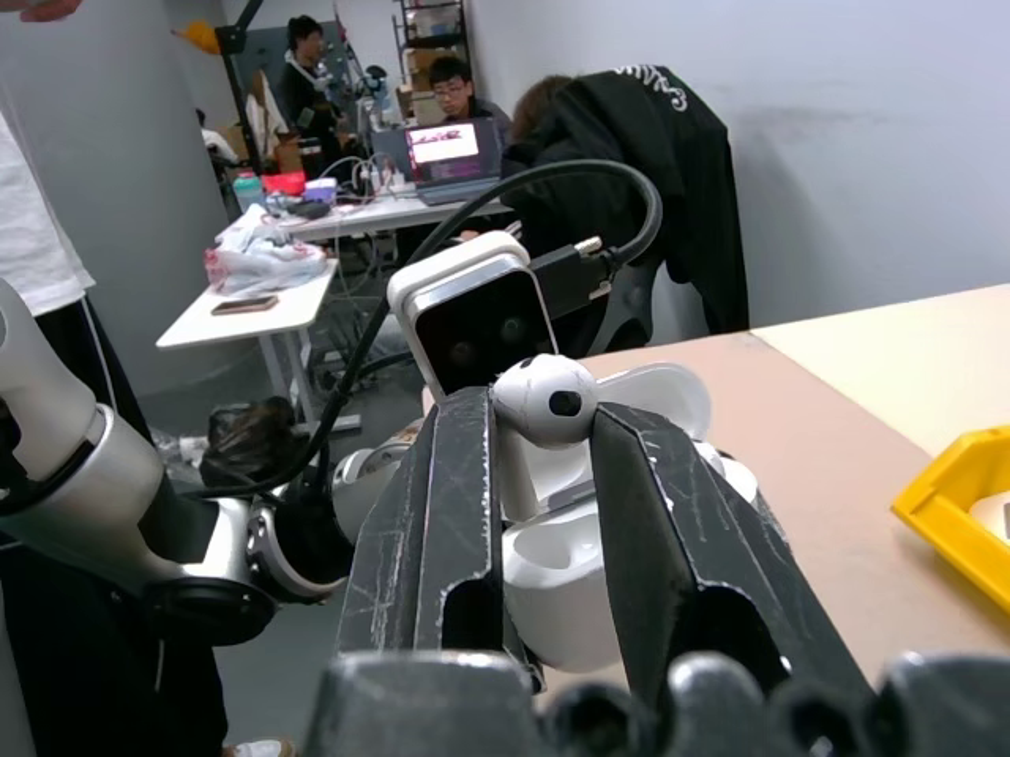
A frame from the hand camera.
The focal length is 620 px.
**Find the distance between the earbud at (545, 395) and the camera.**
4 in

